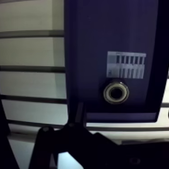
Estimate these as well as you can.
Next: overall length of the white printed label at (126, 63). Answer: 5.0 cm
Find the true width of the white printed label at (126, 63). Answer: 3.5 cm
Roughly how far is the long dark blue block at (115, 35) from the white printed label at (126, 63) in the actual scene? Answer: 3.9 cm
